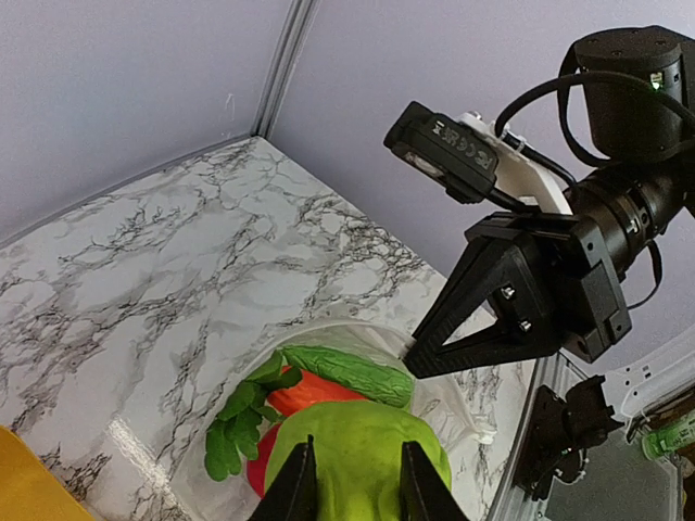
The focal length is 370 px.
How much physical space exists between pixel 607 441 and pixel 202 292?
0.745 metres

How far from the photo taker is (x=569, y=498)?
424 millimetres

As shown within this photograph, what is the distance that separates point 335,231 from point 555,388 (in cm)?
48.5

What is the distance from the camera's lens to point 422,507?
0.203ft

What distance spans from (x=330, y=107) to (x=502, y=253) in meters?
0.582

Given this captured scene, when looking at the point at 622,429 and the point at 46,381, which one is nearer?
the point at 46,381

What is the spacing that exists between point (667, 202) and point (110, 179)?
66.3 cm

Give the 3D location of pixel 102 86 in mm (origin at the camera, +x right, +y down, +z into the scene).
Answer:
(-334, -241, 367)

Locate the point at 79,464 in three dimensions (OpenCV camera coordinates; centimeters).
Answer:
(-26.6, 19.0, 25.1)

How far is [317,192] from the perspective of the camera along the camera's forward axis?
26.01 inches

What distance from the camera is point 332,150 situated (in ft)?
2.267

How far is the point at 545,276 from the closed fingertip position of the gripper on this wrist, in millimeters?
124

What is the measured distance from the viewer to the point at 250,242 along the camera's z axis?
52.1 cm

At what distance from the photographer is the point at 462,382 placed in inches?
19.86

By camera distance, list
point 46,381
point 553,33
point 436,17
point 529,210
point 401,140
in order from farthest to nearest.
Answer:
1. point 436,17
2. point 553,33
3. point 46,381
4. point 529,210
5. point 401,140

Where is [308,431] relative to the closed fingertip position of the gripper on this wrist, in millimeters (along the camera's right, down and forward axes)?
(-16, 1, 20)

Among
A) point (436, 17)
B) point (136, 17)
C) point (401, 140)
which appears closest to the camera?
point (401, 140)

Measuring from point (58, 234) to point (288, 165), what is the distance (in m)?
0.432

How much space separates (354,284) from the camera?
21.65 inches

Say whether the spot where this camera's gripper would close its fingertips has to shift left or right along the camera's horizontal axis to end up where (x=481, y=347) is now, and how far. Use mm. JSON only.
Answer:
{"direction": "right", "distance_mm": 66}

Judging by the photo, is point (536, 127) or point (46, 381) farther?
point (536, 127)

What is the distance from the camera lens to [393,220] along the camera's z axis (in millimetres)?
694

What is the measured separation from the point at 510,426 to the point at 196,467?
434 mm

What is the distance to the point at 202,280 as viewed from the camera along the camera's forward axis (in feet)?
1.469

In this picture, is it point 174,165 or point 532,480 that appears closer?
point 532,480

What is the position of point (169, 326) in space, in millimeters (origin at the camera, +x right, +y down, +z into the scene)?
(-216, 68, 389)

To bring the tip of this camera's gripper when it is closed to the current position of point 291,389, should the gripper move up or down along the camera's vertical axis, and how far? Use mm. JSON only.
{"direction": "down", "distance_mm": 35}
